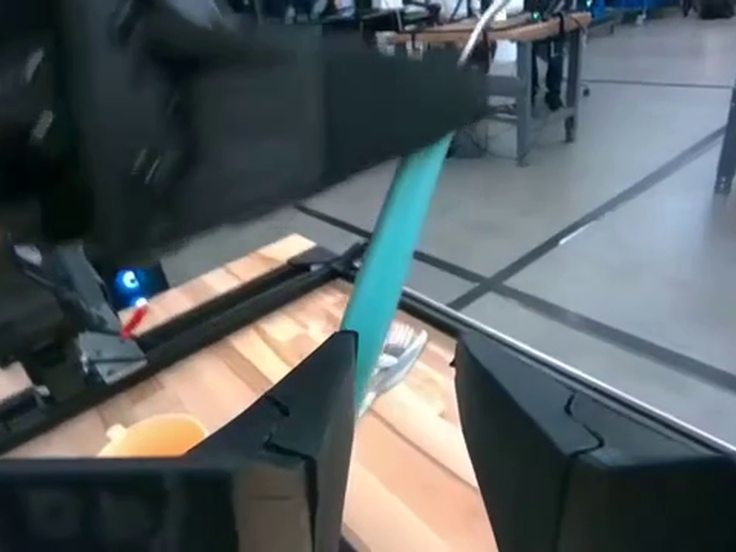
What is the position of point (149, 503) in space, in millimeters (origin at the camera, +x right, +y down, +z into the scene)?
(-15, 16, 35)

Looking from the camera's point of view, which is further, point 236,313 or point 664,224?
point 664,224

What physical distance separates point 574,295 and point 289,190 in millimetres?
2109

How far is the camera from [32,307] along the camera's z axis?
0.481m

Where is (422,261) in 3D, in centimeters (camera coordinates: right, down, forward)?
(26.3, -7.2, 242.8)

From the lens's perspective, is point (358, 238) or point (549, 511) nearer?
point (549, 511)

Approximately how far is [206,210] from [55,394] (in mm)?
552

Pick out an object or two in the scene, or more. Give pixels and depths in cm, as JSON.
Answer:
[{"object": "teal handle", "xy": [394, 230], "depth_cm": 11.0}]

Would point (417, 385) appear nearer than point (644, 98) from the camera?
Yes

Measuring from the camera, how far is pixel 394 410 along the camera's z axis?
49.3 centimetres

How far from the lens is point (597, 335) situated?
5.921ft

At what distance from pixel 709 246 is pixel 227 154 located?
260.3 centimetres

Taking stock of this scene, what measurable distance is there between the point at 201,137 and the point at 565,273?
2.253 meters

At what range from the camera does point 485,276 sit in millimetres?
2231

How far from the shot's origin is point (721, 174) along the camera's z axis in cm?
262.2

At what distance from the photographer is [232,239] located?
9.580 ft

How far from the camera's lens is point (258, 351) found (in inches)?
23.79

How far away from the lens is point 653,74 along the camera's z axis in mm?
4429
